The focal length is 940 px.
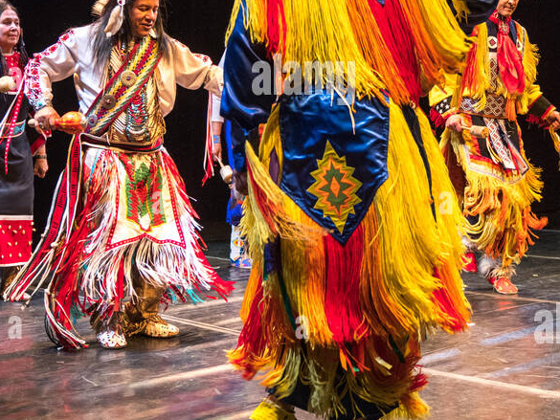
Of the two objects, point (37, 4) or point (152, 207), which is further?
point (37, 4)

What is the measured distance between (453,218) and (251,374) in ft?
2.24

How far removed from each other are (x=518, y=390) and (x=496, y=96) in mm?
2523

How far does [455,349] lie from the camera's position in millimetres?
3992

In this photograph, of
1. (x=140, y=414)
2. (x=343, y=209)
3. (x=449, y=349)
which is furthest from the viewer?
(x=449, y=349)

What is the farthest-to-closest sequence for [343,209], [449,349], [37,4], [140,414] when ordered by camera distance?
[37,4], [449,349], [140,414], [343,209]

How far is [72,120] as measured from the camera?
4.07 m

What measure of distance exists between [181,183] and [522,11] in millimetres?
6072

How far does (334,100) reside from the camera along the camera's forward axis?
2.33m

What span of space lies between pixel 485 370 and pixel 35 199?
5.76 metres

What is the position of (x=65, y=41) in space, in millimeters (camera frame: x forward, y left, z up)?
(4150, 953, 748)

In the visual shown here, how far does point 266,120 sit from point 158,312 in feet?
7.78

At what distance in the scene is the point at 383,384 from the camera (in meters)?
2.42

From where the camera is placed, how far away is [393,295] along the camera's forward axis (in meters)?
2.32

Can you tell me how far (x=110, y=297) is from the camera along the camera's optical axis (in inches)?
160

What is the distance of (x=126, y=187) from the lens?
13.5ft

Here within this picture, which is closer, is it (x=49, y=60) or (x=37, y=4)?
(x=49, y=60)

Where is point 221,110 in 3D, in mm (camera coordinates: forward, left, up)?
(2427, 151, 258)

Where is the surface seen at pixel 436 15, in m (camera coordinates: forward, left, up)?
(2.35, -0.40, 0.49)

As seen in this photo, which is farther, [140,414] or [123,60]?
[123,60]

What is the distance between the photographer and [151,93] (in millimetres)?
4157

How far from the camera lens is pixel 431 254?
2380 millimetres

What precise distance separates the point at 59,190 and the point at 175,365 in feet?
3.26
